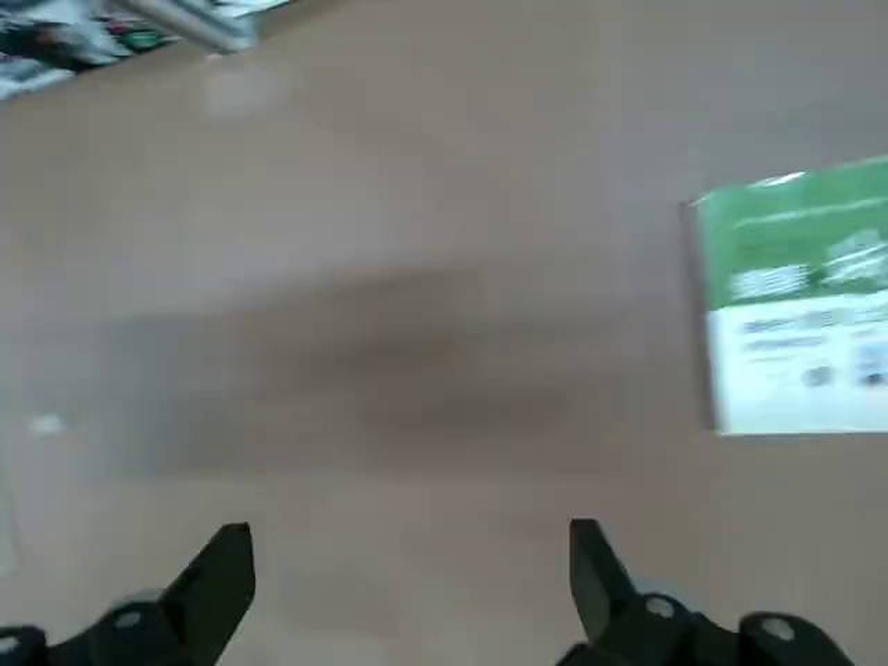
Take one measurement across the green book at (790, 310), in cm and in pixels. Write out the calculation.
Actual span ≈ 24.3 cm
Edges: (790, 174), (790, 434)
Apparent span = 434 − 174 = 260 px
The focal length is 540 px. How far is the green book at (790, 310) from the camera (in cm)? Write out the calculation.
Distance = focal length × actual span ÷ apparent span = 540 × 24.3 ÷ 260 = 50.5 cm
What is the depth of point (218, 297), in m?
0.768
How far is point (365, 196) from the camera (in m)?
0.669
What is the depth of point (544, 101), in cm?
58.0
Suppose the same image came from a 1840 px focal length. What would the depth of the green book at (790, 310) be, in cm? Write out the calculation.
Distance = focal length × actual span ÷ apparent span = 1840 × 24.3 ÷ 260 = 172.0 cm
